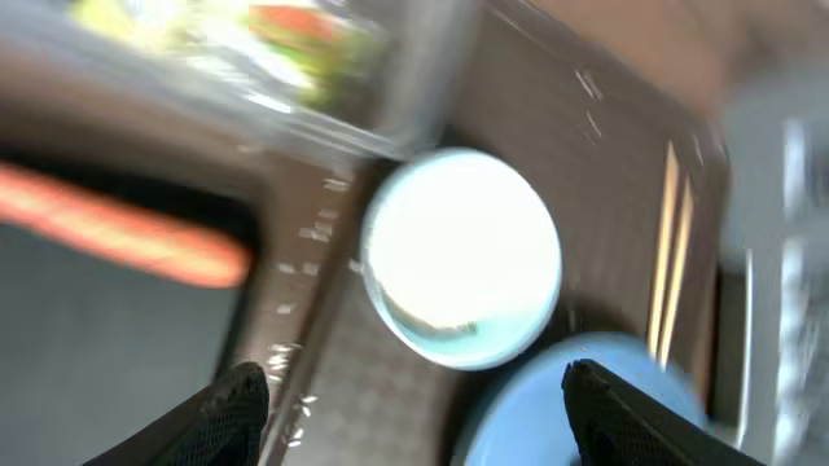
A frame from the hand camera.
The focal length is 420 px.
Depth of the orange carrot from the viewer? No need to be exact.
approx. 20 centimetres

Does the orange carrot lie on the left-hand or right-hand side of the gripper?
left

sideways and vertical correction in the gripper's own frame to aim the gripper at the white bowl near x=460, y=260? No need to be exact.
3 centimetres to the right and 6 centimetres down

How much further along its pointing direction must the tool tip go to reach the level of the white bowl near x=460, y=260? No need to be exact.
approx. 16 centimetres

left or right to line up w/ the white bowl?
right

